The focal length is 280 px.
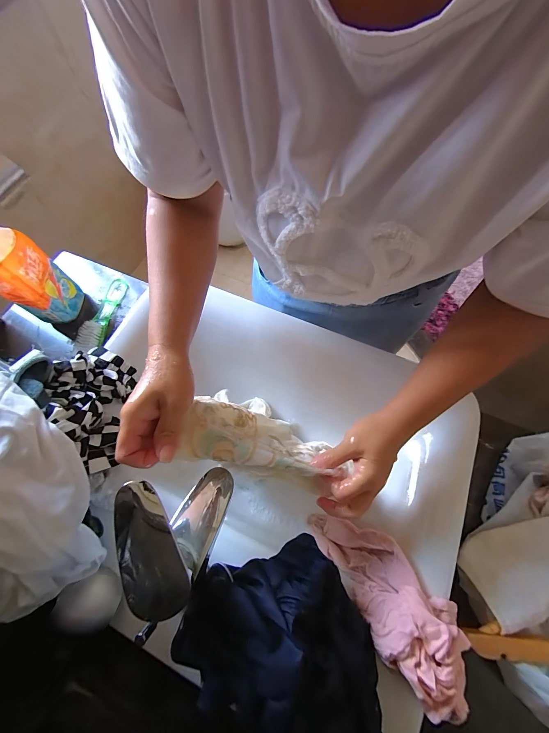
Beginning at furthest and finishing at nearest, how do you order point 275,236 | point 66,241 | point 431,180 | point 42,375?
point 66,241
point 42,375
point 275,236
point 431,180

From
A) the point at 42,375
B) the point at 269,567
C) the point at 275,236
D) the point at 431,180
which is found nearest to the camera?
the point at 431,180

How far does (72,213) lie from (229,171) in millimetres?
1205

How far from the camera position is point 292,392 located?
561 mm

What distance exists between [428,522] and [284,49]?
0.456m

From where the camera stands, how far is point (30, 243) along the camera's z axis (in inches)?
18.95

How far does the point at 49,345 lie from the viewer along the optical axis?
23.00 inches

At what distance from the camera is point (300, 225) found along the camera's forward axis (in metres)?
0.235

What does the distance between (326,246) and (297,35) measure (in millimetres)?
125

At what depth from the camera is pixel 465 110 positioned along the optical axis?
0.509 feet

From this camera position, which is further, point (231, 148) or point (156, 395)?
point (156, 395)

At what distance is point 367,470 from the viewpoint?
293 mm

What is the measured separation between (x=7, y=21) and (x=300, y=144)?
4.205 ft

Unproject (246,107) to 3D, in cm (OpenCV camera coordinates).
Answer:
(-1.9, -17.7, 19.4)

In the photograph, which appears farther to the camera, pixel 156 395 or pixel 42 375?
pixel 42 375

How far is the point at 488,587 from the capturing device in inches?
13.64

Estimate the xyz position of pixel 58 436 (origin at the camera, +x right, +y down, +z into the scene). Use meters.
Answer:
(-0.226, 0.074, 0.297)

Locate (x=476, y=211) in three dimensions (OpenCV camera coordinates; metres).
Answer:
(0.135, -0.103, 0.188)

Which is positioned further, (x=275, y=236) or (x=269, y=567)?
(x=269, y=567)

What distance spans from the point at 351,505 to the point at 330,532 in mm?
121

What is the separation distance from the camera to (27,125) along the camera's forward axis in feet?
3.061

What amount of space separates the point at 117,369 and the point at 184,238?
0.231 meters

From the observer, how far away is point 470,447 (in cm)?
36.9
